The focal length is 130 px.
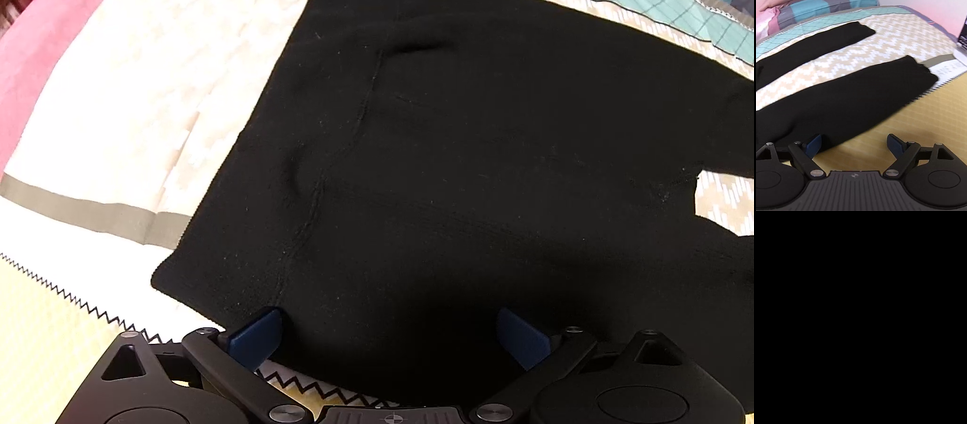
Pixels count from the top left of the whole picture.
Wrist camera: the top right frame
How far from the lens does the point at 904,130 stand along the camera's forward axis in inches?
6.60

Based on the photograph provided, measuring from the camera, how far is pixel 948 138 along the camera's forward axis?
0.156m

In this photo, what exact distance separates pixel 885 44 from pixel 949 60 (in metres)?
0.172

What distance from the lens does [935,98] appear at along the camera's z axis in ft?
0.637

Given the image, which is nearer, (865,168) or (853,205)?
(853,205)

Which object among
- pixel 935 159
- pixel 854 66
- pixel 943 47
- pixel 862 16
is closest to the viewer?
pixel 935 159

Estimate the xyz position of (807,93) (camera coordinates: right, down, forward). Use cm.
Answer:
(-8.5, -1.9, 19.0)

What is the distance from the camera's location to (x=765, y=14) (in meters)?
0.611

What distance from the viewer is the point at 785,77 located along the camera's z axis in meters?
0.224

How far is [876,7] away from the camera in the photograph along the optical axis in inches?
16.96

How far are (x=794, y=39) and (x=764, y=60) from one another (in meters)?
0.109

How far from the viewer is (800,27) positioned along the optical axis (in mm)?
336

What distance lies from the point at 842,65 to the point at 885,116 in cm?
13.0

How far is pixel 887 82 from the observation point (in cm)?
20.0

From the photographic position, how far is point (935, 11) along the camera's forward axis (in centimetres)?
44.8

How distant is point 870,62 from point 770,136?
0.714ft

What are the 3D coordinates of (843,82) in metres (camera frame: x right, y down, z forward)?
(-0.029, -0.037, 0.201)

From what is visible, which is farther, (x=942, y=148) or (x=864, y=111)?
(x=864, y=111)

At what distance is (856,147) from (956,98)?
0.204 m

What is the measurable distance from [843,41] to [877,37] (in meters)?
0.085

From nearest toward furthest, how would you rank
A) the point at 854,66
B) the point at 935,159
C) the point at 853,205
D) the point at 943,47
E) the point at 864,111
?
the point at 853,205 → the point at 935,159 → the point at 864,111 → the point at 854,66 → the point at 943,47

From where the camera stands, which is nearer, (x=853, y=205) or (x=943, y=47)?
(x=853, y=205)

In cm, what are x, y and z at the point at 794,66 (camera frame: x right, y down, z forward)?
(-14.3, -8.6, 23.9)
